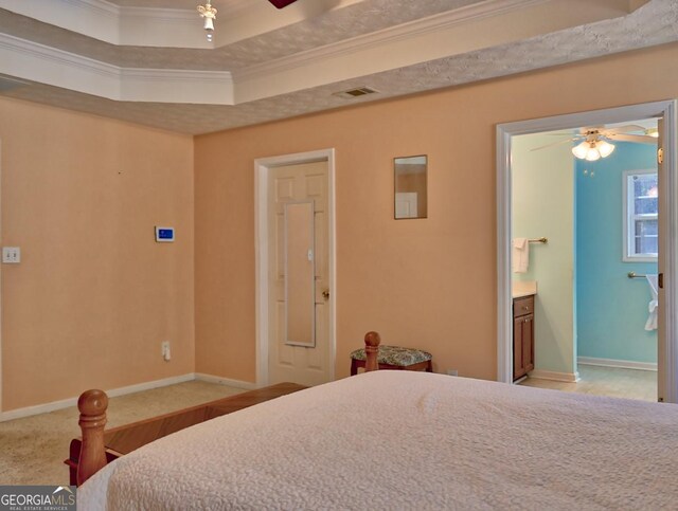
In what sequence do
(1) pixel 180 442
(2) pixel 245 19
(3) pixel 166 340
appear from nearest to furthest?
(1) pixel 180 442, (2) pixel 245 19, (3) pixel 166 340

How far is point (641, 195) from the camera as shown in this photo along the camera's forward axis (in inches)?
227

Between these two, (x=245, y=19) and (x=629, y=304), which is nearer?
(x=245, y=19)

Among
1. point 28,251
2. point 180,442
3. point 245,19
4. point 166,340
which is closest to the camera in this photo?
point 180,442

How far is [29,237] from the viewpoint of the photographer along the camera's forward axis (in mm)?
4148

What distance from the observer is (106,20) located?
349 centimetres

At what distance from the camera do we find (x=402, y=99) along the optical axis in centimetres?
407

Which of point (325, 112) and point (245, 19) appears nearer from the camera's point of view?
point (245, 19)

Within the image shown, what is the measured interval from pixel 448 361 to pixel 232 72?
2.77m

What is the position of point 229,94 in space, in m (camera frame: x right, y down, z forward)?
(-0.88, -1.30, 4.30)

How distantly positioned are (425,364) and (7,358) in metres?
3.11

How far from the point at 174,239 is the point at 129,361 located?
48.2 inches

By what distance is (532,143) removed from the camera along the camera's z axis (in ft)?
18.0

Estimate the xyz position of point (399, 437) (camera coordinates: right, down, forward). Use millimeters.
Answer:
(169, 506, 1482)

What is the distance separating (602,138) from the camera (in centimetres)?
482

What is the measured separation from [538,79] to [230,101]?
91.6 inches

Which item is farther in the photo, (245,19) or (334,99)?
(334,99)

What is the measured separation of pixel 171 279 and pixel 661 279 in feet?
13.5

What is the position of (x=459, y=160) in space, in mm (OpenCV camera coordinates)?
(859, -681, 3814)

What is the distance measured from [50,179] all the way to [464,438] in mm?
4036

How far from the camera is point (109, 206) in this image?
4.71 meters

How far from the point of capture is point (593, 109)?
10.7 feet

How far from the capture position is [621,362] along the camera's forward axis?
5789 millimetres
